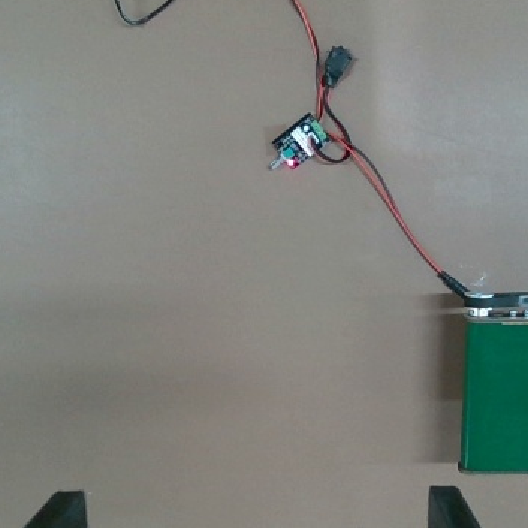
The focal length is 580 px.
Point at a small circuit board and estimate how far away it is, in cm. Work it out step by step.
Pixel: (304, 138)
Opposite edges: (270, 166), (320, 126)
Size in pixels = √((320 - 270)² + (166 - 126)²) = 64 px
Physical size ≈ 6.5 cm
Distance = focal length · physical size / size in pixels = 580 · 6.5 / 64 = 58.9 cm
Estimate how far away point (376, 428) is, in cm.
63.8
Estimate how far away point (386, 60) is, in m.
0.59
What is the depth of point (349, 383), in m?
0.63
